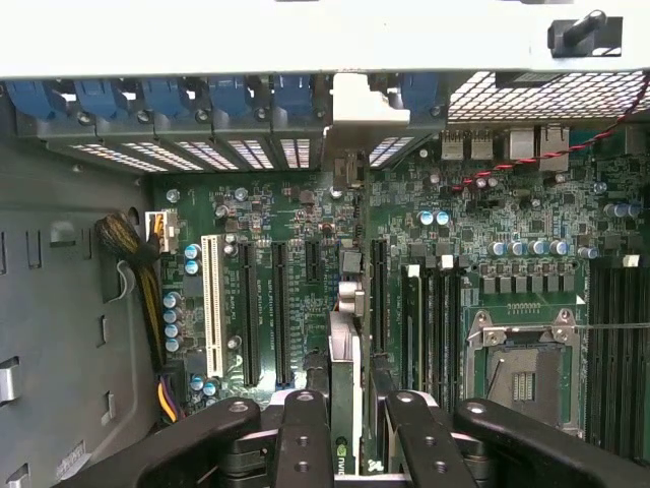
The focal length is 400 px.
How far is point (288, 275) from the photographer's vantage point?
0.251 meters

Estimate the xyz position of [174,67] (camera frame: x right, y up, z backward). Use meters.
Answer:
(-0.037, 0.045, -0.098)

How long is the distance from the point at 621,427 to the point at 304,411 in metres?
0.273

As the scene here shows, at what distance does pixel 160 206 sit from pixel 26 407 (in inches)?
5.28

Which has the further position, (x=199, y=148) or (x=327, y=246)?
(x=327, y=246)

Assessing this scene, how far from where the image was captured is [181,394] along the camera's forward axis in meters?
0.240

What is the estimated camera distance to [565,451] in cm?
8.2

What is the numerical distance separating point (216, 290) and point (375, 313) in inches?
3.88

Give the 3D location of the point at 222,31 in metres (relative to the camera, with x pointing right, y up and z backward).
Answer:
(-0.025, 0.053, -0.097)

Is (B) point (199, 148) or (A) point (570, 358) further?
(A) point (570, 358)

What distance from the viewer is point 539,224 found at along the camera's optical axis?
0.838ft

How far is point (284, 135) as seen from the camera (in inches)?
5.81

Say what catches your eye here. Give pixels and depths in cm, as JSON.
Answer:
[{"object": "processor socket", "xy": [523, 367], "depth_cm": 25.9}, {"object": "silvery bracket", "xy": [358, 107], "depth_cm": 11.9}, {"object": "gpu", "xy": [345, 377], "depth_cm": 13.3}, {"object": "motherboard", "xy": [508, 225], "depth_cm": 25.5}]

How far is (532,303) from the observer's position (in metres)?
0.258

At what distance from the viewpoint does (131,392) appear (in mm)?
221

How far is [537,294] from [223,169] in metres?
0.213

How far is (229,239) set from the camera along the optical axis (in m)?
0.237

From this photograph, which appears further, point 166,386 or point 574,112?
point 166,386
